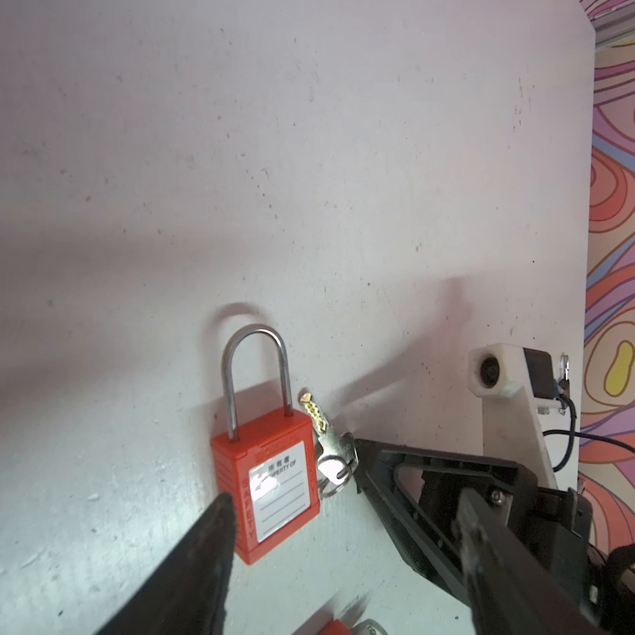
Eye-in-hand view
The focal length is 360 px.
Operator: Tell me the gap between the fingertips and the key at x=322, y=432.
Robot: 9.5 centimeters, roughly.
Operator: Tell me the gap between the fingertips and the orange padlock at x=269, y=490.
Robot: 6.1 centimeters, roughly.
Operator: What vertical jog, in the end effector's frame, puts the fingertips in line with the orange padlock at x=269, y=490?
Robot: Move the gripper 3.8 centimeters down.
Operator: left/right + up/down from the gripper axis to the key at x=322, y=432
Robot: Move the gripper 1.1 centimeters left and 5.0 centimeters down.
